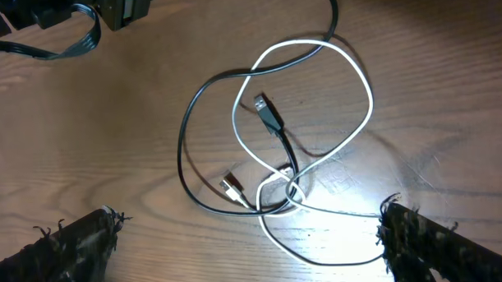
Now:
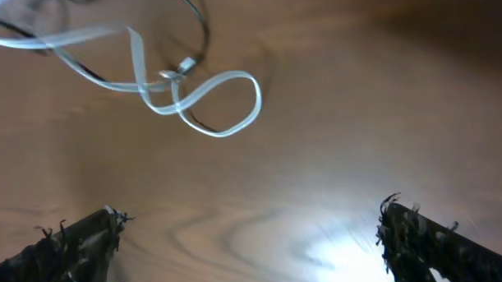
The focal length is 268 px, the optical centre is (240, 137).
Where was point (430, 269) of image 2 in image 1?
on the gripper
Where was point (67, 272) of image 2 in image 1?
on the gripper
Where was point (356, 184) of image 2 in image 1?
[318, 124]
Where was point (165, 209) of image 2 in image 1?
[129, 175]
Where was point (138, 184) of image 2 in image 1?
[98, 153]
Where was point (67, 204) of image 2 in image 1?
[28, 184]
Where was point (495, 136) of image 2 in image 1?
[450, 57]
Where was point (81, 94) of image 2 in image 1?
[20, 63]
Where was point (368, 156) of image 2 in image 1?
[328, 94]
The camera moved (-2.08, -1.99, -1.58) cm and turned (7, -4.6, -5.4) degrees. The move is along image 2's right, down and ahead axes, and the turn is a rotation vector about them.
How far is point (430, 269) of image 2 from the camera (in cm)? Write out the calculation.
Match in image 1: it moves with the camera, so can't triangulate
Depth by eye ~ 7.3 cm
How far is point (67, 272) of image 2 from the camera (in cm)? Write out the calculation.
Match in image 1: it moves with the camera, so can't triangulate
Depth by eye ~ 7.1 cm
